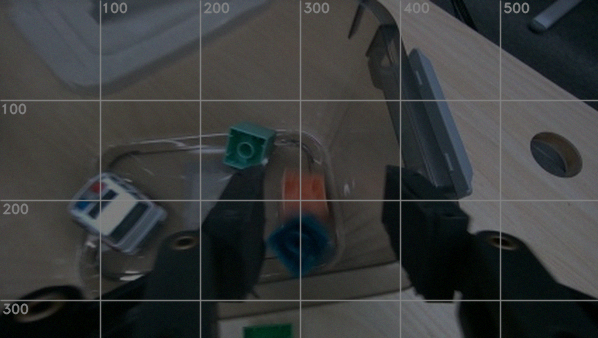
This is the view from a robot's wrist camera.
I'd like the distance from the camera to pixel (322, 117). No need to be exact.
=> around 0.29 meters
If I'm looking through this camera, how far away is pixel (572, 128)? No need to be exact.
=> around 0.31 meters
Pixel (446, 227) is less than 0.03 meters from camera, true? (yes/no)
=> no
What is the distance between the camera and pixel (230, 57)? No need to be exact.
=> around 0.31 meters
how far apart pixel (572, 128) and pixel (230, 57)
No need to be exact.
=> around 0.36 meters
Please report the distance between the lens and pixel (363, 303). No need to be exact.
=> around 0.23 meters
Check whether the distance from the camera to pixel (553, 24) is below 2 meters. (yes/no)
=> yes
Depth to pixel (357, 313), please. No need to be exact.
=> around 0.22 meters
